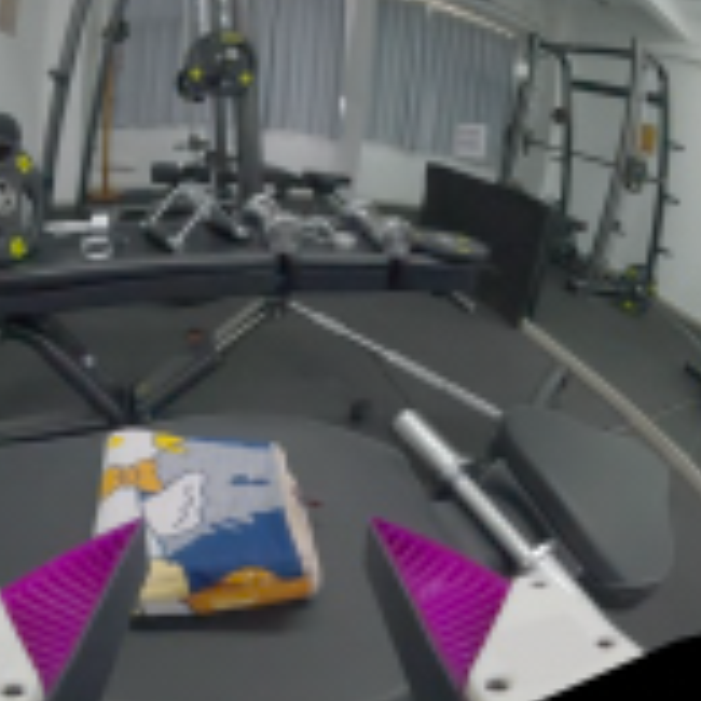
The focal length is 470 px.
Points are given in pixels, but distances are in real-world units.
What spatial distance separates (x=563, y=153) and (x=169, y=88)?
4050 mm

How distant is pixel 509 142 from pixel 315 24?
2299 millimetres

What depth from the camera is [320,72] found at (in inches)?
164.61

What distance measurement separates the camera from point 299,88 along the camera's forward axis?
4198mm

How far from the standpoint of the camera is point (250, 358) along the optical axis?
1.735 meters

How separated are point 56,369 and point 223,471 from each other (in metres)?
0.697

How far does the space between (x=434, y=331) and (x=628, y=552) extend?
1.832 meters

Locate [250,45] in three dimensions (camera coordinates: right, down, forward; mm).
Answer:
(-377, -1354, 1744)

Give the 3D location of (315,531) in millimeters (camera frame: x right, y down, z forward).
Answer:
(-28, 169, 421)

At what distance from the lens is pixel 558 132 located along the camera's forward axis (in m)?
4.631

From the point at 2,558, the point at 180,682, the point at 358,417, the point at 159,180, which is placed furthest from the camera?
the point at 159,180

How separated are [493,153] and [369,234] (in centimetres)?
508.9

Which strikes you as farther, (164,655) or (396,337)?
(396,337)

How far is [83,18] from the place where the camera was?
1.439 metres

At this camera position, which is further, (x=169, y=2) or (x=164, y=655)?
(x=169, y=2)

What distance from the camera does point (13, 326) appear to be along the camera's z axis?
2.578 feet

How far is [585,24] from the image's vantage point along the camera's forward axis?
12.870 ft

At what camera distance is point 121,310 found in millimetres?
1866

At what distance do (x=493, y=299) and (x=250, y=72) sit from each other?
1.783m

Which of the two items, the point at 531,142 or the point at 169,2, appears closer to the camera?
the point at 169,2

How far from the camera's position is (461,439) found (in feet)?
4.988

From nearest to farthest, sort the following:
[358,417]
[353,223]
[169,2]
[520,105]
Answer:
[353,223]
[358,417]
[169,2]
[520,105]

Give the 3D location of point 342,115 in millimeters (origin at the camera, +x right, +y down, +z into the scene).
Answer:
(4, -2406, 4457)
